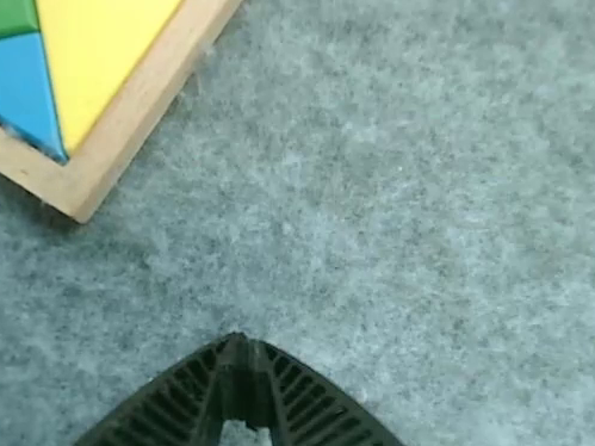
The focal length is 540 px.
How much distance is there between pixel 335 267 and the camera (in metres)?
0.139

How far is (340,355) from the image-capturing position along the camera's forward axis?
135 millimetres

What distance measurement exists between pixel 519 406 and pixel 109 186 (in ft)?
0.385

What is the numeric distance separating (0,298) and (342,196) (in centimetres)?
9.0

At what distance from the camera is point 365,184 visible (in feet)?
0.472

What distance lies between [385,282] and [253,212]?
0.039m

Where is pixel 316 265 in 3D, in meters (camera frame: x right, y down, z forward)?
(0.005, 0.011, 0.139)

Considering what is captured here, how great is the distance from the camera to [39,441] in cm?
12.5

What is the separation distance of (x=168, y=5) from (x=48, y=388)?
10.0 centimetres

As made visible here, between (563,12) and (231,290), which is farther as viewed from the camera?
(563,12)

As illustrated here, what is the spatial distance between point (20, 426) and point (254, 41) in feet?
0.376

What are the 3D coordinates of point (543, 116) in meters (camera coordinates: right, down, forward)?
(0.067, -0.029, 0.151)

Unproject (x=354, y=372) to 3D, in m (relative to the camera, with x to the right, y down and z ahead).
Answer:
(0.014, 0.038, 0.135)

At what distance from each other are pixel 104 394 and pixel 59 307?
0.024 m

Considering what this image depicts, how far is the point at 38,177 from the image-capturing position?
129 mm

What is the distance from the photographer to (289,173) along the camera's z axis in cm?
14.3

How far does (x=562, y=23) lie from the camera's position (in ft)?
0.516

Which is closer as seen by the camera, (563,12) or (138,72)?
(138,72)

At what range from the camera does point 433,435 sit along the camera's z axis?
5.24 inches

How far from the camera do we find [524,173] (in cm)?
14.8
